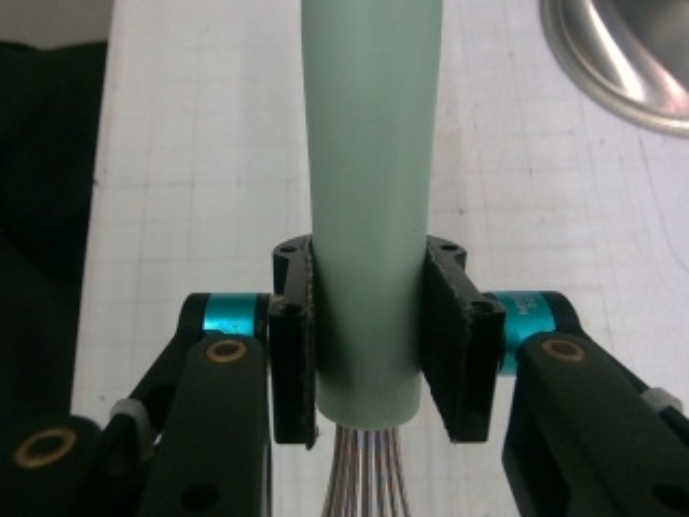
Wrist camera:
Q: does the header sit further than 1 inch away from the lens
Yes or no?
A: not in this picture
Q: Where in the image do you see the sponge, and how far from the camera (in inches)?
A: no sponge visible
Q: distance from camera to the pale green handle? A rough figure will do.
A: about 3 inches
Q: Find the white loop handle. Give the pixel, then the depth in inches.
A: not visible
